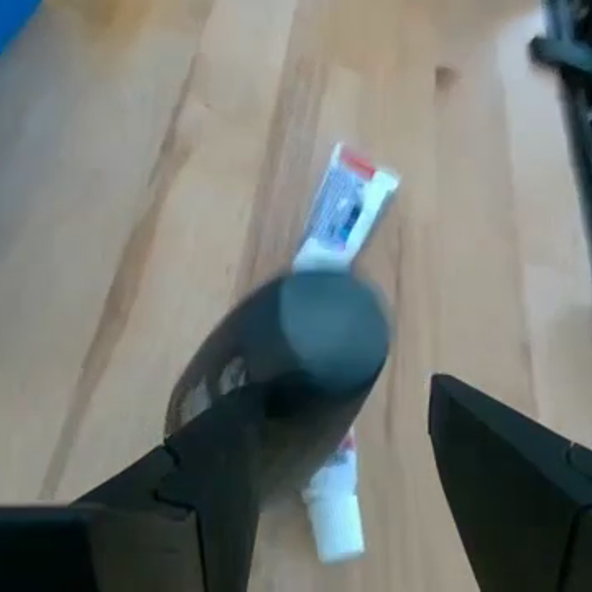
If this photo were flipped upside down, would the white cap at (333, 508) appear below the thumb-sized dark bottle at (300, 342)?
no
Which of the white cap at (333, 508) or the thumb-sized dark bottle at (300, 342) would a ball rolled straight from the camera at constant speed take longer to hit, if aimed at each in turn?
the white cap
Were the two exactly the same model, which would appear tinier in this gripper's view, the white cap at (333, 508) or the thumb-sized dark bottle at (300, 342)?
the white cap
